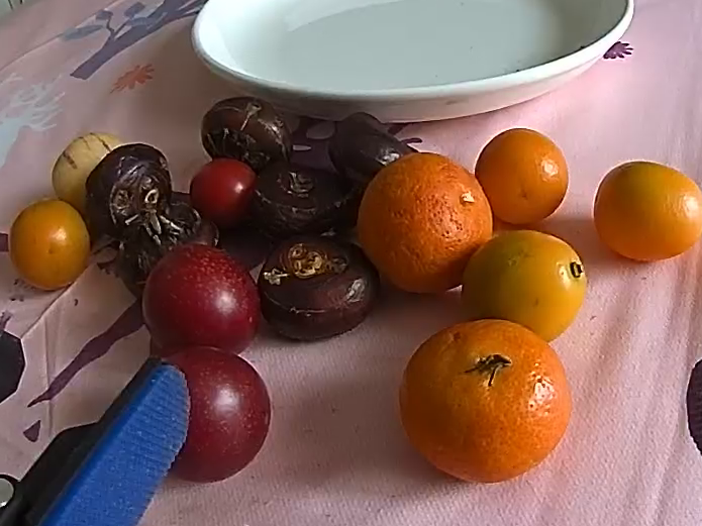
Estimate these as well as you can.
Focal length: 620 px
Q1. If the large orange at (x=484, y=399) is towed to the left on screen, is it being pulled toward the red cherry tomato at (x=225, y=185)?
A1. yes

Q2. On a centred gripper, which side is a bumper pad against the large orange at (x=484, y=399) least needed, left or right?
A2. left

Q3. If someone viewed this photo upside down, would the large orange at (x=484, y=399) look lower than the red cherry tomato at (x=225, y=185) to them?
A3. no

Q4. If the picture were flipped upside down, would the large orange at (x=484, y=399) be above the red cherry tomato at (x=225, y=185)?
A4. yes

